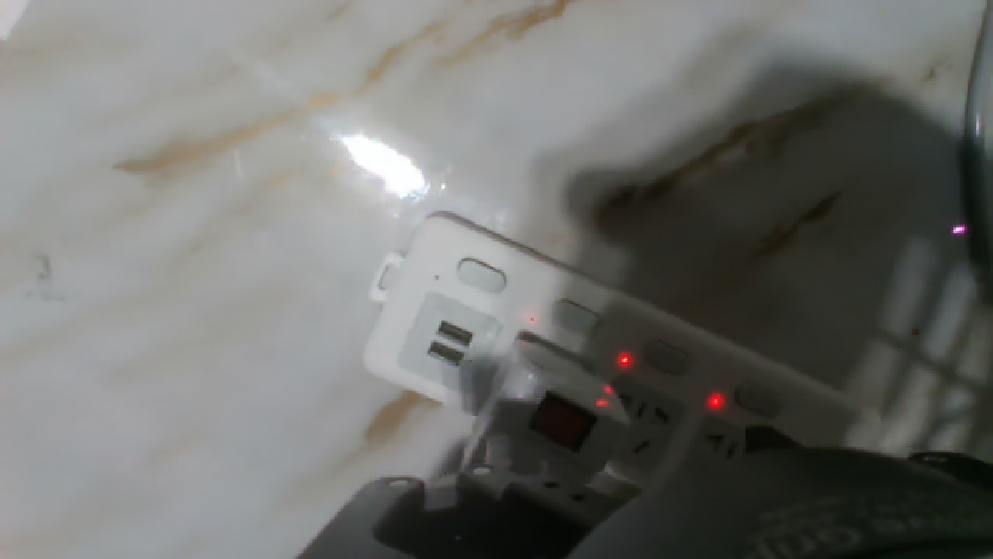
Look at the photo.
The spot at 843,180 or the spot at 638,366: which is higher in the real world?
The spot at 638,366

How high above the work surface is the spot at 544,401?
93 mm

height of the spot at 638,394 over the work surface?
30 mm

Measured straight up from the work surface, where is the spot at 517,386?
87 mm

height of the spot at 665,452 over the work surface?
30 mm

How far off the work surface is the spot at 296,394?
0 mm

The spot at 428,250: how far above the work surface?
29 mm

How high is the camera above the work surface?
308 mm

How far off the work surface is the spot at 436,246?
30 mm

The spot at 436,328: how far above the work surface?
30 mm

